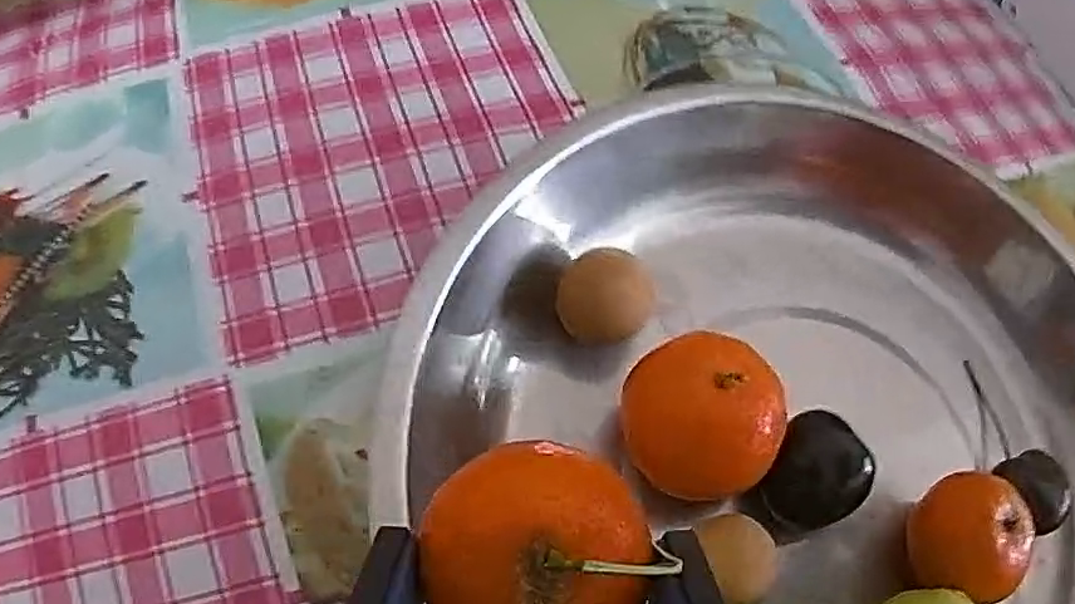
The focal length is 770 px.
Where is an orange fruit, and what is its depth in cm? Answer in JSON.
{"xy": [698, 404], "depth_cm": 17.2}
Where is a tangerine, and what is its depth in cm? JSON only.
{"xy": [970, 535], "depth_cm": 16.9}
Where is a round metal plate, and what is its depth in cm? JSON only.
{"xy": [901, 291], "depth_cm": 23.0}
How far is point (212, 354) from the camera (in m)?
0.199
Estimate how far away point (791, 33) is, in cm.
28.3
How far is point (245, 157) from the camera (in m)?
0.229
